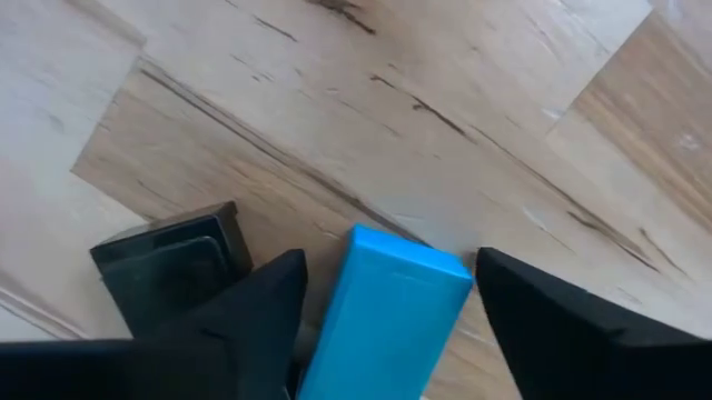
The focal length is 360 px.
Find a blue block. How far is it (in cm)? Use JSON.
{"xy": [404, 287], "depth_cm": 9.3}
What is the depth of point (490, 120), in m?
0.099
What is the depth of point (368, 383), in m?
0.099
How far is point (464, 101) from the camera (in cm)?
9.7
